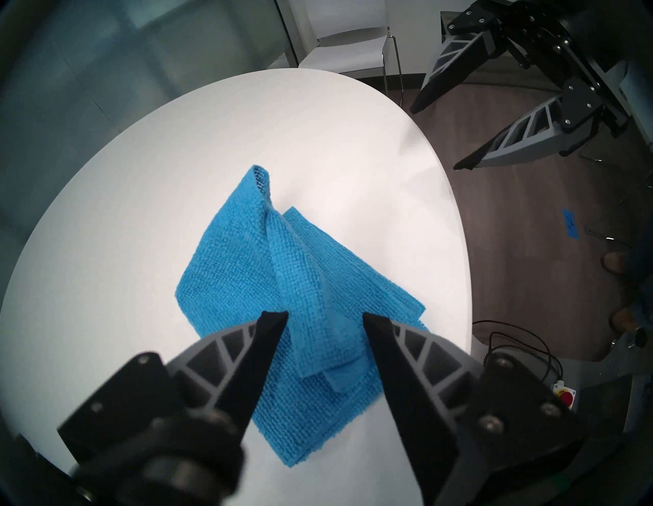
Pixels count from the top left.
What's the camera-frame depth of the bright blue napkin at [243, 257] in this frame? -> 144 mm
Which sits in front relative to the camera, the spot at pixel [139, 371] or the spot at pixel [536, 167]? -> the spot at pixel [139, 371]
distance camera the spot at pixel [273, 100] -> 358 mm
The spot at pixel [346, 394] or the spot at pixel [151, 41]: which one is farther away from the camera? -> the spot at pixel [151, 41]
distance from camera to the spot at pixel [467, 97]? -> 1444 mm
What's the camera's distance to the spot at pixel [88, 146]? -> 632 mm
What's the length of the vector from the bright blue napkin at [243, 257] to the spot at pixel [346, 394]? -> 94 mm
